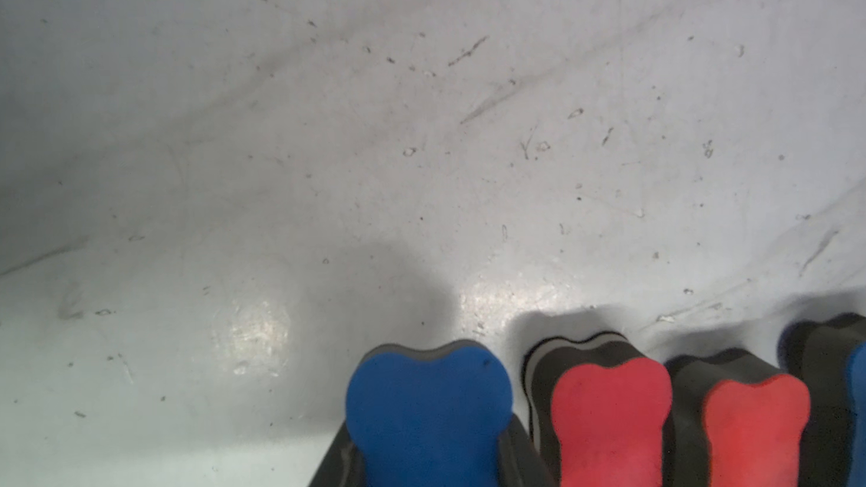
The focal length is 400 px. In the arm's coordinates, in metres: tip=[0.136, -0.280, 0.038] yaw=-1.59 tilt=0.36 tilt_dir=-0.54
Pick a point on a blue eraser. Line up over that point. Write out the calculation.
Blue eraser: pixel (427, 437)
Where the gripper would land: (422, 429)
Error right in the picture ≈ -0.002 m
Error up in the picture ≈ 0.010 m (measured parallel to the ground, though from here the point appears below the landing spot)
Picture right, in the arm's axes = (cos(yaw), sin(yaw)) = (cos(-1.59), sin(-1.59)) = (-0.019, -1.000)
Picture up, in the arm's axes = (-sin(yaw), cos(yaw)) = (1.000, -0.019)
Move = error right * picture right + error up * picture up = -0.002 * (-0.019, -1.000) + 0.010 * (1.000, -0.019) = (0.010, 0.002) m
Goal = tip + move = (0.136, -0.280) + (0.010, 0.002) = (0.146, -0.278) m
Length of the move = sqrt(0.010^2 + 0.002^2) = 0.010 m
Already lined up (within 0.02 m)? 0.010 < 0.02, so yes
